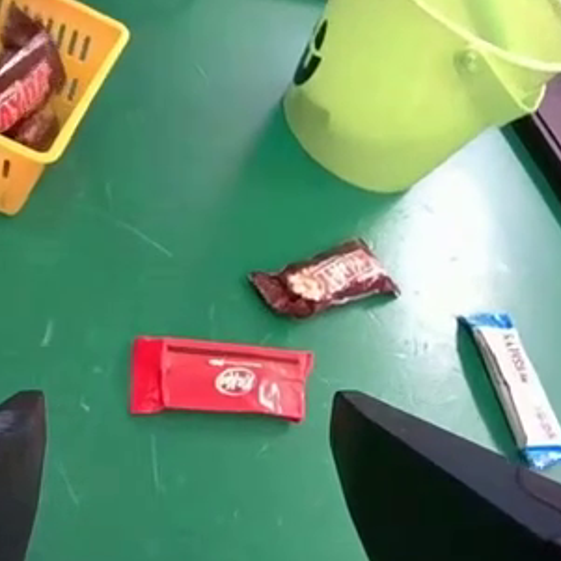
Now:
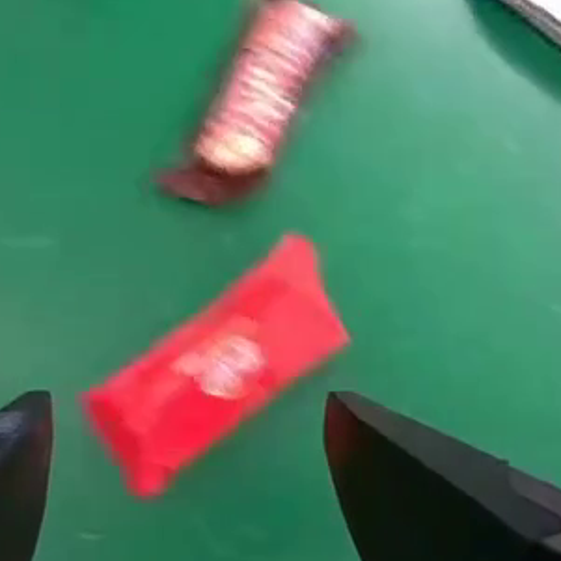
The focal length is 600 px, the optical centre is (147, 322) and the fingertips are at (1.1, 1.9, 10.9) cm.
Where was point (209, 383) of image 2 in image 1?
[220, 379]
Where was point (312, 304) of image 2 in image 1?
[298, 388]
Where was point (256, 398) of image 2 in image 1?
[240, 406]
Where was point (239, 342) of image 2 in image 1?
[250, 374]
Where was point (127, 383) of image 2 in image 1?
[173, 345]
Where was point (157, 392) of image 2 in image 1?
[188, 361]
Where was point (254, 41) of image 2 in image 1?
[347, 254]
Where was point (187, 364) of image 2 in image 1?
[214, 362]
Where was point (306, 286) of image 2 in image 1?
[301, 378]
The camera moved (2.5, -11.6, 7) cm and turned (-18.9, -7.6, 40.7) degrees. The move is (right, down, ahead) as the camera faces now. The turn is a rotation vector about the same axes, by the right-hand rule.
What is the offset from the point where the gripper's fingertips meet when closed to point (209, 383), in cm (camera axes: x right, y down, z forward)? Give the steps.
Same point in image 1: (220, 379)
Lens distortion: small
Without the rotation = (220, 379) rotated by (18.9, 7.6, -40.7) degrees = (251, 98)
Parallax in y = 98 - 383 = -285 px
Pixels from centre = 98 - 322 = -224 px
Depth = (focal length * move down - pixels from centre * move ahead) / parallax = (600 * (-11.6) - (-224) * 7) / (-285) = (-6960 - (-1568)) / (-285) = -5392 / (-285) = 18.9 cm
Right of the camera = (x - centre x) * depth / focal length = (209 - 147) * 18.9 / 600 = 2.0 cm
Down from the camera = (y - centre y) * depth / focal length = (383 - 322) * 18.9 / 600 = 1.9 cm
From the fingertips = (right, down, depth) - fingertips = (2.0, 1.9, 18.9) - (1.1, 1.9, 10.9) = (0.9, 0.0, 8.0) cm
Between the fingers? no
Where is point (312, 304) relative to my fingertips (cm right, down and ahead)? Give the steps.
Same point in image 1: (298, 388)
Lens distortion: small
Without the rotation = (298, 388) rotated by (18.9, 7.6, -40.7) degrees = (325, 46)
Parallax in y = 46 - 304 = -258 px
Pixels from centre = 46 - 322 = -276 px
Depth = (focal length * move down - pixels from centre * move ahead) / parallax = (600 * (-11.6) - (-276) * 7) / (-258) = (-6960 - (-1932)) / (-258) = -5028 / (-258) = 19.5 cm
Right of the camera = (x - centre x) * depth / focal length = (312 - 147) * 19.5 / 600 = 5.4 cm
Down from the camera = (y - centre y) * depth / focal length = (304 - 322) * 19.5 / 600 = -0.6 cm
From the fingertips = (right, down, depth) - fingertips = (5.4, -0.6, 19.5) - (1.1, 1.9, 10.9) = (4.3, -2.5, 8.6) cm
Between the fingers? no
